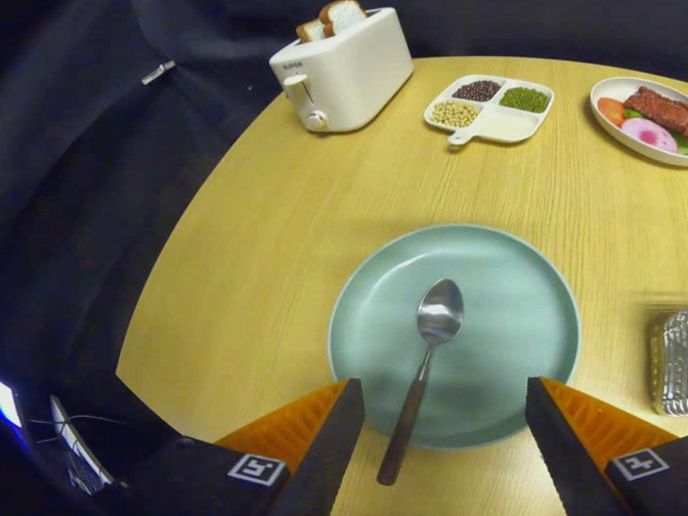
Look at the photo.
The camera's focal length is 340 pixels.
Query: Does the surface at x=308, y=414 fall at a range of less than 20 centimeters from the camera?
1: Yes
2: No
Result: 1
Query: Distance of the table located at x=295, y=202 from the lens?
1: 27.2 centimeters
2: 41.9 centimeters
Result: 2
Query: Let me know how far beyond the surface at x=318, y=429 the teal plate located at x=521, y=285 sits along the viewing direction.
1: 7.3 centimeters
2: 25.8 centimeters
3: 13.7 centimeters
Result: 3
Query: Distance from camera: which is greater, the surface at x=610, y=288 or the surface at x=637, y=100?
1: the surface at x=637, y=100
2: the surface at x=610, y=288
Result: 1
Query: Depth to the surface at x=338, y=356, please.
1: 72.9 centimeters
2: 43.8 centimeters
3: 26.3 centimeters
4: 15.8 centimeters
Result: 3
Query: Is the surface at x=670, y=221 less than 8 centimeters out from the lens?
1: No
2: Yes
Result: 1
